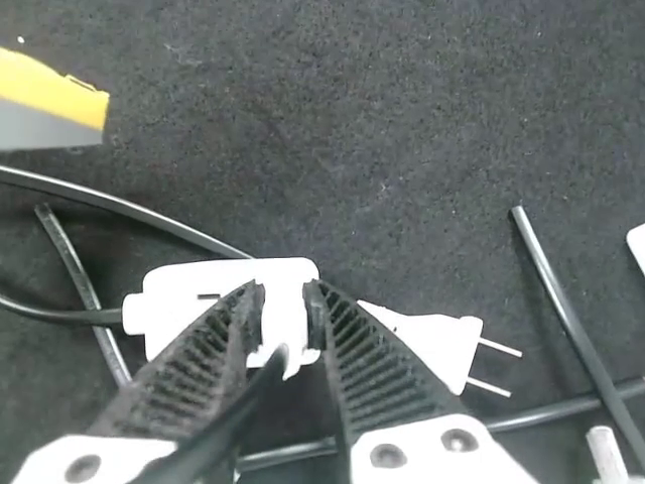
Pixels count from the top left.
I'd like to know which is nearer the camera: the surface at 133,447 or the surface at 614,163. Answer: the surface at 133,447
Estimate the distance between the camera and the loose white two-prong plug at 433,348. Use centimetres. Answer: 14 centimetres
Which is the far one, the surface at 491,224 or the white socket block at 192,296? Answer: the surface at 491,224
How far into the scene is the surface at 182,128, counting from the camera in centimetres? Answer: 15 centimetres
how far between the loose white two-prong plug at 433,348 and the white socket block at 192,296
Use centimetres. Answer: 7 centimetres
Give the depth of the surface at 502,297 relative to the camera. Use centimetres. Answer: 15 centimetres
How far into the scene is the surface at 290,26, counting from the camera in centimetres? Answer: 16 centimetres
